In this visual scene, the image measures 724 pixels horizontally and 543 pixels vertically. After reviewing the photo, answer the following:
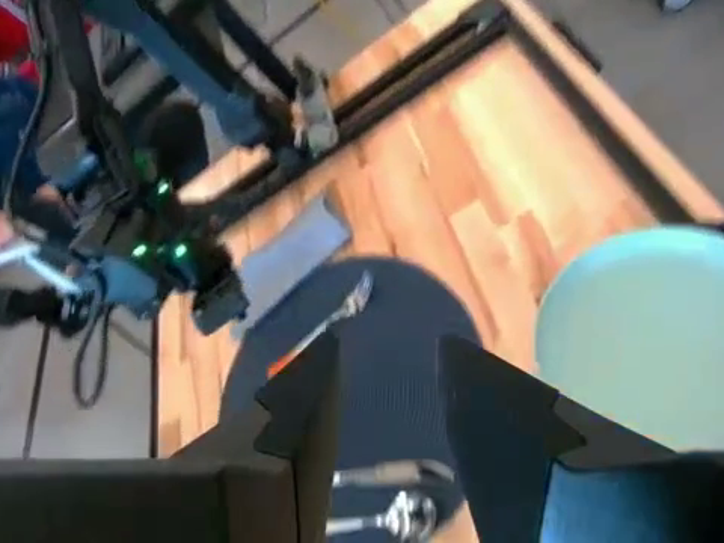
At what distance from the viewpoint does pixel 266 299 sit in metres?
0.723

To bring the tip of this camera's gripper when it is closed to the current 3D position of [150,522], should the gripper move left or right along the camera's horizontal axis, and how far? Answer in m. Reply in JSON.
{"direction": "left", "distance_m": 0.022}

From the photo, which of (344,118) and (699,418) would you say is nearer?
(699,418)

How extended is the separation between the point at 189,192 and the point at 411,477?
27.74 inches

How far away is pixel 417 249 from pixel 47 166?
15.94 inches

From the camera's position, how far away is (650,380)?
1.375 ft

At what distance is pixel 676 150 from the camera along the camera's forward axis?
129.7cm

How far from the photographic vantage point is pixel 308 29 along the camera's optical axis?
221.7 centimetres

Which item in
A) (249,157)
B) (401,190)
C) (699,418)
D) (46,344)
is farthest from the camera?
(46,344)

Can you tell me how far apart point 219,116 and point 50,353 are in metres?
2.450

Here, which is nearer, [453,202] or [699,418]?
[699,418]

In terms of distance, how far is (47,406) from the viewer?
2.341 m

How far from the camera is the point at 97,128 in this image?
15.93 inches

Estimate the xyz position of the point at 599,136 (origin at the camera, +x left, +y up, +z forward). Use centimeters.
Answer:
(-26.1, 14.9, 54.7)

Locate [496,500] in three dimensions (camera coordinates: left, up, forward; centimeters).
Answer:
(-2.1, -3.5, 7.6)

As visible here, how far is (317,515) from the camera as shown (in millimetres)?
72

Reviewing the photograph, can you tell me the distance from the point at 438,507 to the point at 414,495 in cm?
2.7

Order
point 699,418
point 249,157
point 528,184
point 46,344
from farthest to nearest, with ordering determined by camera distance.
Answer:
1. point 46,344
2. point 249,157
3. point 528,184
4. point 699,418

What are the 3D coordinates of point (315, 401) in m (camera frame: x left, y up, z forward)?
(0.007, -0.019, 0.071)

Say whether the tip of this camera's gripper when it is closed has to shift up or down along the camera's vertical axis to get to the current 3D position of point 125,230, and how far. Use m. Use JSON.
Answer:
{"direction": "up", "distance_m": 0.053}

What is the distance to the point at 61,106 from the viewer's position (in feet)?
1.328

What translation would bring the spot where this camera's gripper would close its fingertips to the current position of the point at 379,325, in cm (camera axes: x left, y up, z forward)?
(-1.4, -4.7, 49.1)

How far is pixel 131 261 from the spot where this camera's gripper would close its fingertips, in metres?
0.343

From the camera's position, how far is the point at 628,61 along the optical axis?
1476 millimetres

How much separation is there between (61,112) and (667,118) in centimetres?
145.7

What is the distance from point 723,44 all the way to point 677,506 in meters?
1.733

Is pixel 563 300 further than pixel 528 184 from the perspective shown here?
No
